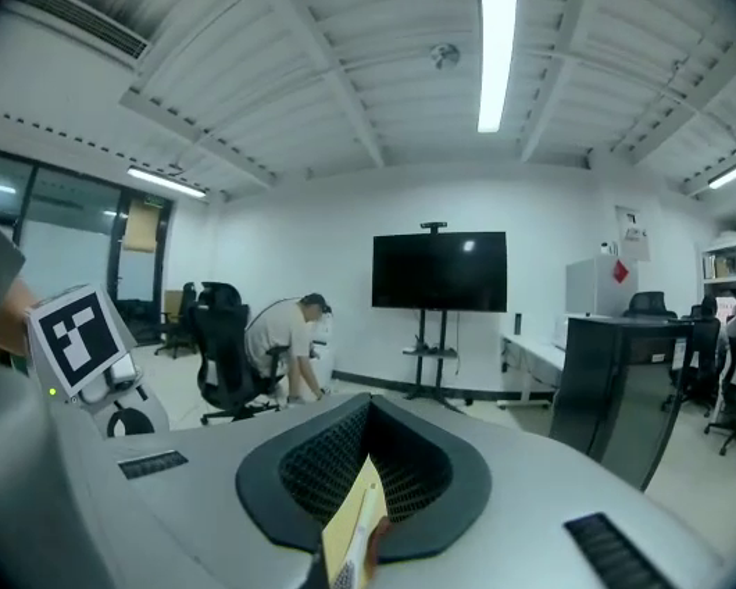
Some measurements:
Measured from the camera, the point at [270, 286] is 4.56 m away.
Measured from the camera, the point at [270, 177] is 4.60 m away.
Measured from the camera, the point at [497, 321] is 3.09 m away.
Measured from the camera, the point at [270, 204] is 4.82 m away.
Measured from the camera, the point at [392, 335] is 3.61 m away.
